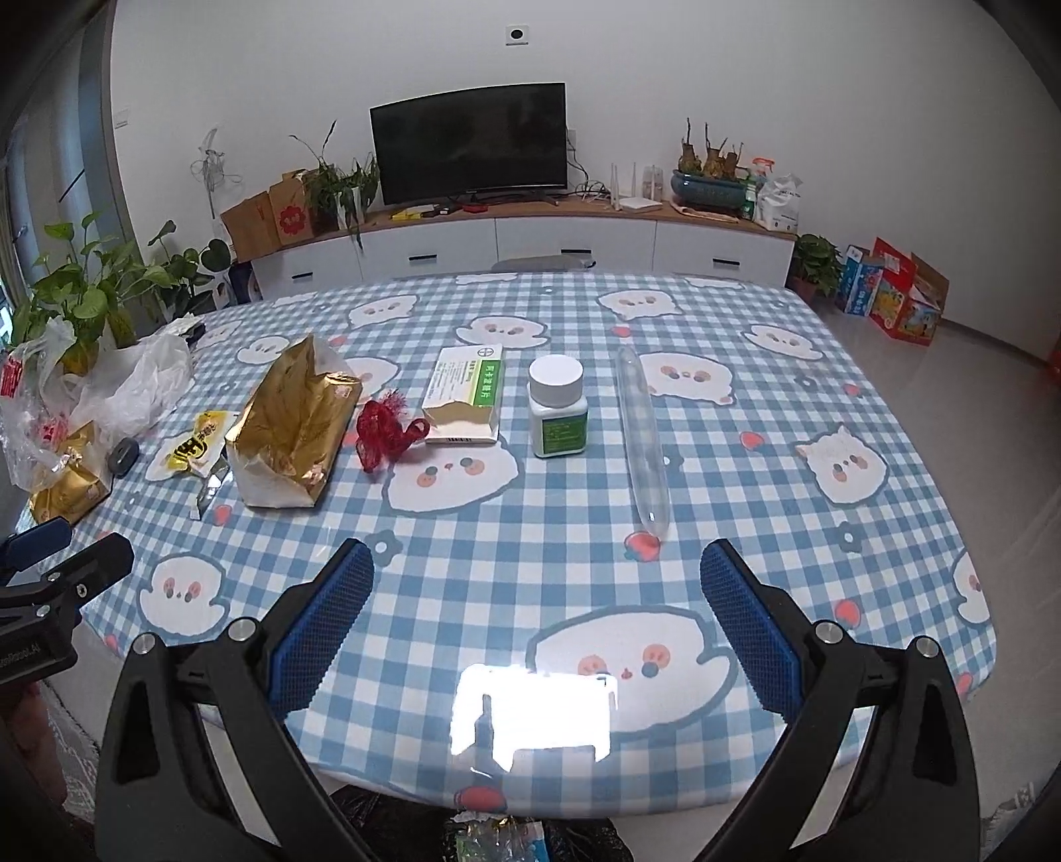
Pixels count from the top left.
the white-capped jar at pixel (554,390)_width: 39 mm.
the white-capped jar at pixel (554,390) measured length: 75 mm.
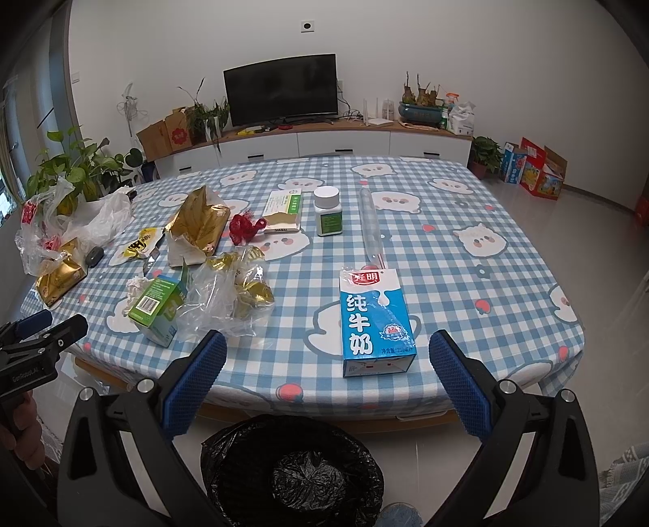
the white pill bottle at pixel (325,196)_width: 38 mm.
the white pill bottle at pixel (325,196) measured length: 74 mm.
